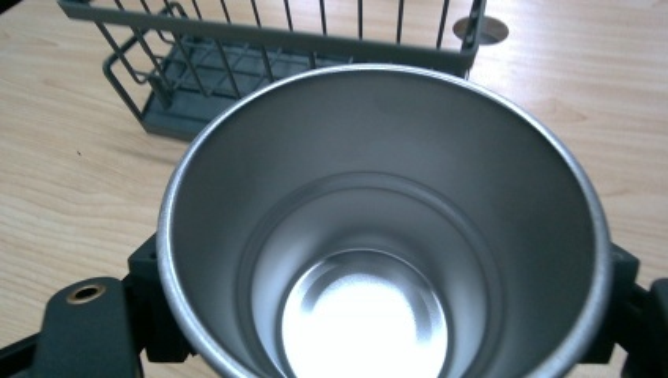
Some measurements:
camera proximity the point at <608, 202> vs the point at <353, 24>	point at <608, 202>
depth at the point at <232, 40> (inches)	6.8
the point at <653, 240> compared to the point at <582, 41>, nearer	point at <653, 240>
